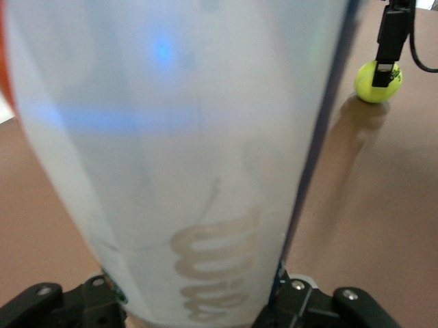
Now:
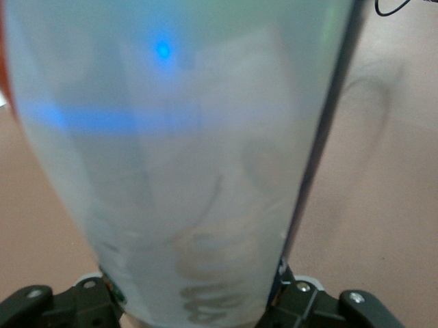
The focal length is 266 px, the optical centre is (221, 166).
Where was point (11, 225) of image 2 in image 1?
[18, 247]
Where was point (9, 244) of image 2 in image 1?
[15, 267]
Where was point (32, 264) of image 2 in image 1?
hidden
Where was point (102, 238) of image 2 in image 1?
moved
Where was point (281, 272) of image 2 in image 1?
on the gripper
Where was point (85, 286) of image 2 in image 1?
on the gripper
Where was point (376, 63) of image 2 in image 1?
hidden
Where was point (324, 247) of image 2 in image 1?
hidden
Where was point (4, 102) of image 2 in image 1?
[13, 116]
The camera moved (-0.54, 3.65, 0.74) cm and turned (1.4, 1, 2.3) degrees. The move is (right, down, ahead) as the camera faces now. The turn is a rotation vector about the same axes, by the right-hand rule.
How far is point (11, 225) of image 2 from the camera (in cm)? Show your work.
In image 1: (18, 247)
Lens distortion: small
Corrected for the turn = (18, 247) rotated by (-1.4, -1, -2.3) degrees = (12, 264)
Parallax in y = 264 - 225 = 39 px
Pixels from centre = 264 - 166 = 98 px
Depth = (focal length · move down - pixels from centre · move ahead) / parallax = (266 · 3.65 - 98 · 0.74) / 39 = (970.9 - 72.52) / 39 = 898.38 / 39 = 23.0 cm
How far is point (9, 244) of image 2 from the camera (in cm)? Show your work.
In image 1: (15, 267)
Lens distortion: small
Corrected for the turn = (15, 267) rotated by (-1.4, -1, -2.3) degrees = (10, 284)
Parallax in y = 284 - 244 = 40 px
Pixels from centre = 284 - 166 = 118 px
Depth = (focal length · move down - pixels from centre · move ahead) / parallax = (266 · 3.65 - 118 · 0.74) / 40 = (970.9 - 87.32) / 40 = 883.58 / 40 = 22.1 cm
